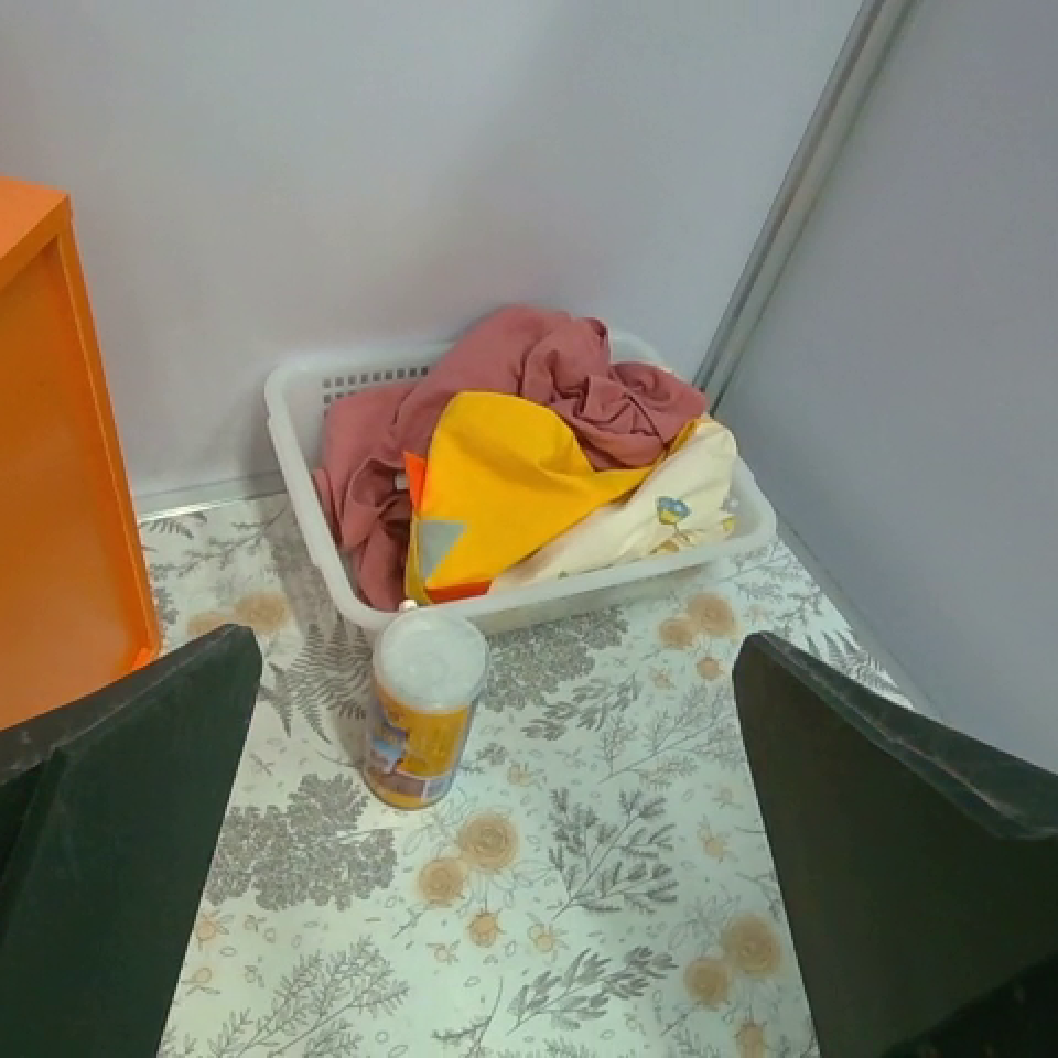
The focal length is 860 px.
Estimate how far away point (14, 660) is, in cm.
41.3
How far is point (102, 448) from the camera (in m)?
0.447
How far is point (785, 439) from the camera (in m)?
0.850
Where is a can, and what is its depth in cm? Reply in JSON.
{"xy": [430, 655], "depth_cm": 48.0}
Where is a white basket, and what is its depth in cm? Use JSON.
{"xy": [298, 391], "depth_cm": 67.2}
